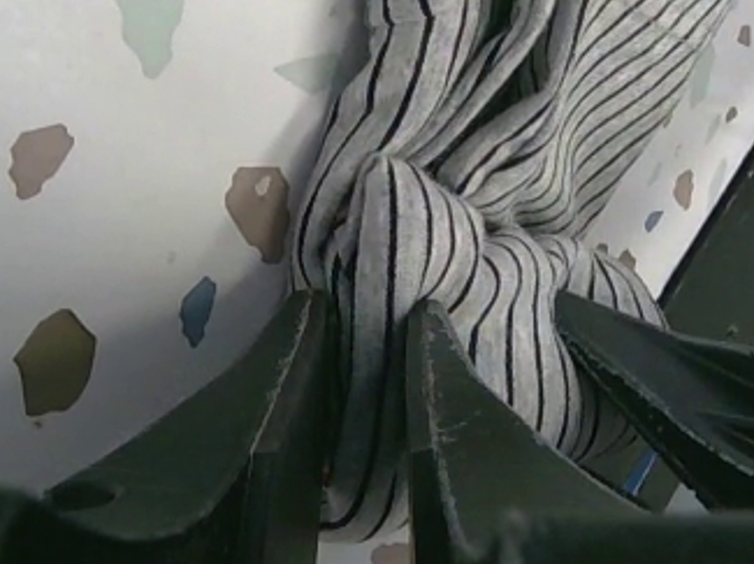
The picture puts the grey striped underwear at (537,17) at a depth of 6 in.
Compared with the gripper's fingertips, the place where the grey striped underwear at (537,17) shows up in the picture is higher.
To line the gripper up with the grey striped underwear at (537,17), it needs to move 1 in right.
